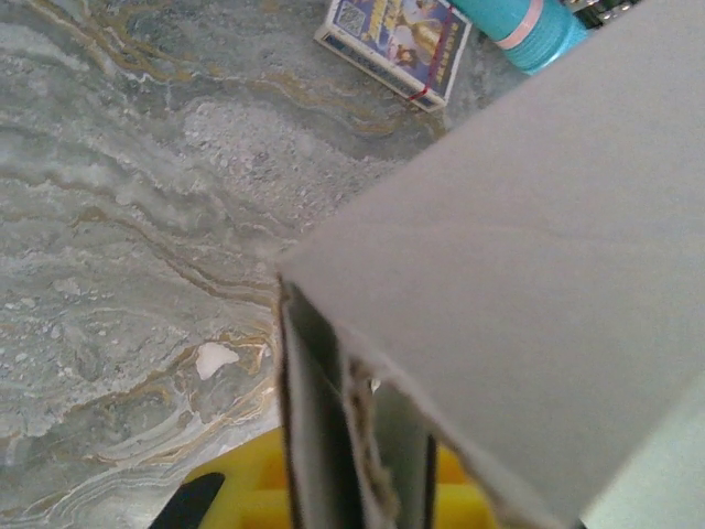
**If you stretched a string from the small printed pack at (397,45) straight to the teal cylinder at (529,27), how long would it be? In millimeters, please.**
Approximately 95 millimeters

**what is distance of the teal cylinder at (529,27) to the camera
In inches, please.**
Approximately 10.8 inches

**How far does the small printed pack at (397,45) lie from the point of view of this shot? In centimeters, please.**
Approximately 24.8 centimeters

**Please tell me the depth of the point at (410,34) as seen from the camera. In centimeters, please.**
Approximately 25.1 centimeters

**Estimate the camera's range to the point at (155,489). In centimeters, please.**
Approximately 21.7 centimeters

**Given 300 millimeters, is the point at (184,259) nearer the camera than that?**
Yes

